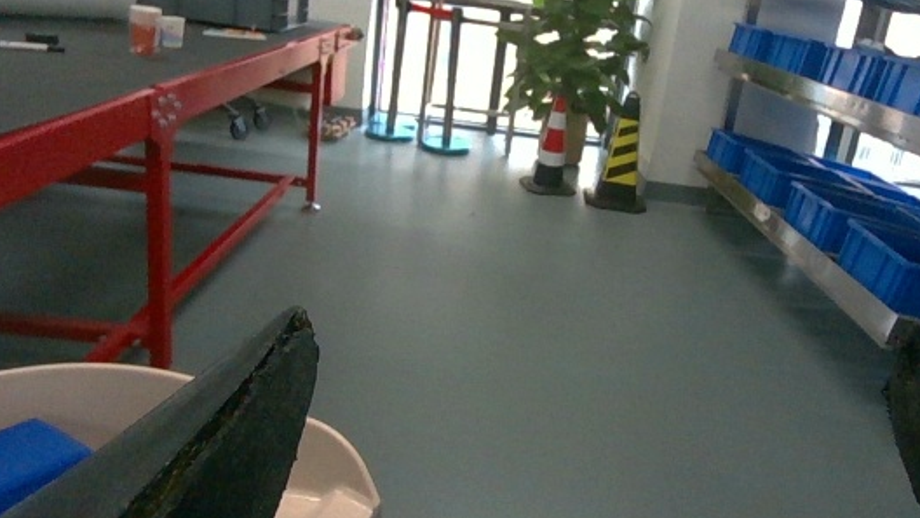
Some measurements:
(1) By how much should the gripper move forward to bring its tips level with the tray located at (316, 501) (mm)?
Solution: 115
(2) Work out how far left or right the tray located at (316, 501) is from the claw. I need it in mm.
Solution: left by 108
